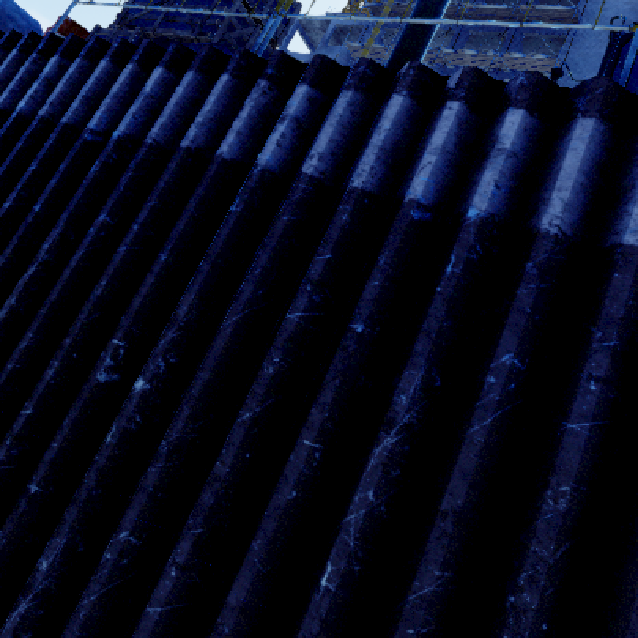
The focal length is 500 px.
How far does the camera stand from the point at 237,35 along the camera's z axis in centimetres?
725

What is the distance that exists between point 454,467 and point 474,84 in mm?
2808

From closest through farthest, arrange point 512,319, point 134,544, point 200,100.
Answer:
point 512,319 → point 134,544 → point 200,100

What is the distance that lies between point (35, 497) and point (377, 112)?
404 cm

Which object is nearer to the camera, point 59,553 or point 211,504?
point 211,504

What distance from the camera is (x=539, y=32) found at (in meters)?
30.5

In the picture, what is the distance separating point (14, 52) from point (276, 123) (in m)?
4.80

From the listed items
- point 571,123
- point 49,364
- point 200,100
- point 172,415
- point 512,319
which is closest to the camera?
point 512,319

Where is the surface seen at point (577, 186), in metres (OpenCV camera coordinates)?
(1.70, -0.87, 3.05)

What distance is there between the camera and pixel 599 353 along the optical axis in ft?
8.92

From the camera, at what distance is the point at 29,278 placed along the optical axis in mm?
5230

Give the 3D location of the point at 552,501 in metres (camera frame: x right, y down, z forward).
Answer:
(1.23, 0.95, 2.65)

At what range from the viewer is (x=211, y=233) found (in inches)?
179

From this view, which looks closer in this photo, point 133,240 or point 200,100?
point 133,240

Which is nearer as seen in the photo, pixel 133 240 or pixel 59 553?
pixel 59 553

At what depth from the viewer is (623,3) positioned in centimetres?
2831

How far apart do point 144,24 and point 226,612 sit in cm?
799

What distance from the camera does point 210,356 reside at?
3.96m

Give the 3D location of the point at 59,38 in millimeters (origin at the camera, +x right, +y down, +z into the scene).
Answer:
(-3443, -3771, 6824)

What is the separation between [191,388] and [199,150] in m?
2.33

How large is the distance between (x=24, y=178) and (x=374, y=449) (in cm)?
504

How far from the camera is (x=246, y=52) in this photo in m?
4.97

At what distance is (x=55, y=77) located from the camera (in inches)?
256
